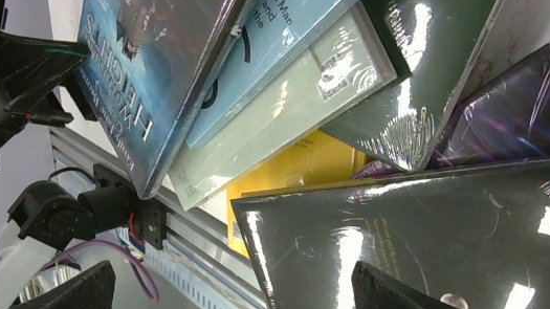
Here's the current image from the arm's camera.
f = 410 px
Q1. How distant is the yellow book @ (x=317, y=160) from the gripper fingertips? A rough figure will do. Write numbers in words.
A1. Nineteen centimetres

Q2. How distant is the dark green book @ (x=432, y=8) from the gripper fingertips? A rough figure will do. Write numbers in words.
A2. Sixteen centimetres

